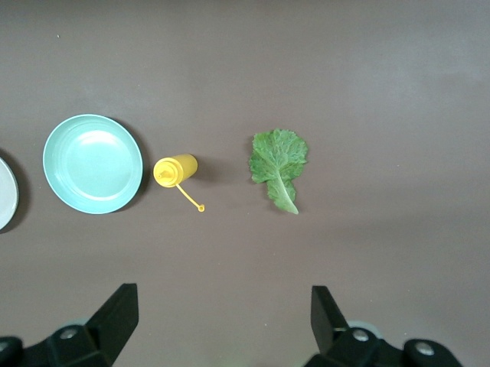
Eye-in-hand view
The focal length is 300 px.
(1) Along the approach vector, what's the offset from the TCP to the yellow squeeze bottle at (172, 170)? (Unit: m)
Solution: 0.302 meters.
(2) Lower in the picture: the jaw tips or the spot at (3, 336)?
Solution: In the picture, the spot at (3, 336) appears lower than the jaw tips.
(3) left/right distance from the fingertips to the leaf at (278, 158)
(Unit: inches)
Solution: From here, 3.0 inches right.
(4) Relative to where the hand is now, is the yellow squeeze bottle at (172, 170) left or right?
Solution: Looks like left.
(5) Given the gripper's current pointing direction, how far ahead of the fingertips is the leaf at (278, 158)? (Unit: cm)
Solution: About 43.1 centimeters along the axis.
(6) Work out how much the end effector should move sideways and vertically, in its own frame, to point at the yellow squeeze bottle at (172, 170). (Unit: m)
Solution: You'd move 0.101 meters left and 0.048 meters up.
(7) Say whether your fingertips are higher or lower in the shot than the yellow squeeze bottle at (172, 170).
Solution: The fingertips are lower in the shot.
